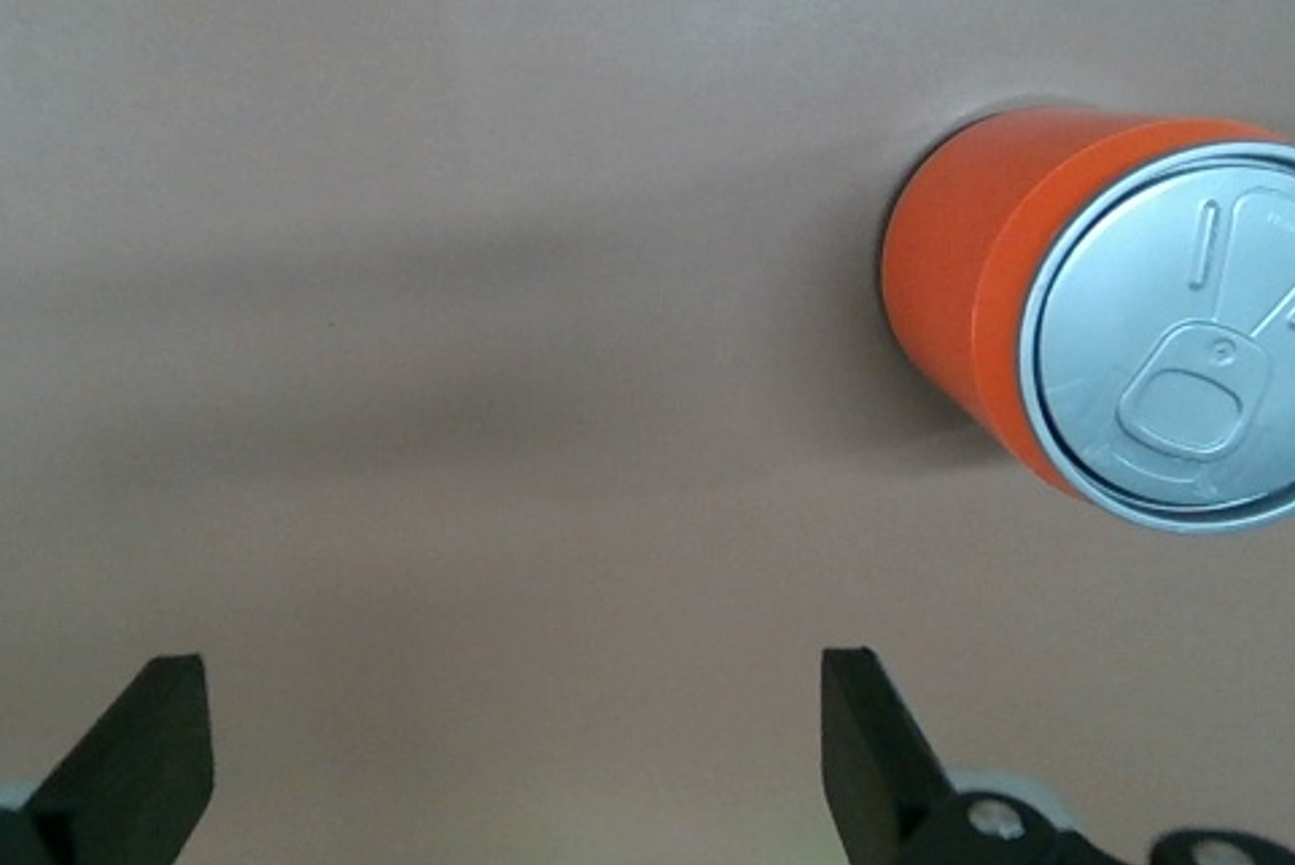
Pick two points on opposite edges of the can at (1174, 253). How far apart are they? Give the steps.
True span ≈ 16.5 cm
Edge pixels: (1068, 488), (1234, 123)
Span in pixels = √((1234 − 1068)² + (488 − 123)²) = 401 px
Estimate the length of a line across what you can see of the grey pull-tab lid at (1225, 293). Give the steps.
True span ≈ 16.2 cm
Edge pixels: (1225, 146), (1225, 526)
Span in pixels = 526 − 146 = 380 px
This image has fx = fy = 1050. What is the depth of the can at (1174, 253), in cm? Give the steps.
Distance = focal length × true span ÷ span in pixels = 1050 × 16.5 ÷ 401 = 43.2 cm
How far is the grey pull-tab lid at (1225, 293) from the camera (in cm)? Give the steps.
Distance = focal length × true span ÷ span in pixels = 1050 × 16.2 ÷ 380 = 44.8 cm
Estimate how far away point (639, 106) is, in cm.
61.1
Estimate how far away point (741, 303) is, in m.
0.633
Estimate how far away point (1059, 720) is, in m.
0.681
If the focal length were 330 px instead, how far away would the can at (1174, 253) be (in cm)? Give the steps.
Distance = focal length × true span ÷ span in pixels = 330 × 16.5 ÷ 401 = 13.6 cm
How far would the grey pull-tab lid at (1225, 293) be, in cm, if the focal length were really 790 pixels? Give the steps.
Distance = focal length × true span ÷ span in pixels = 790 × 16.2 ÷ 380 = 33.7 cm
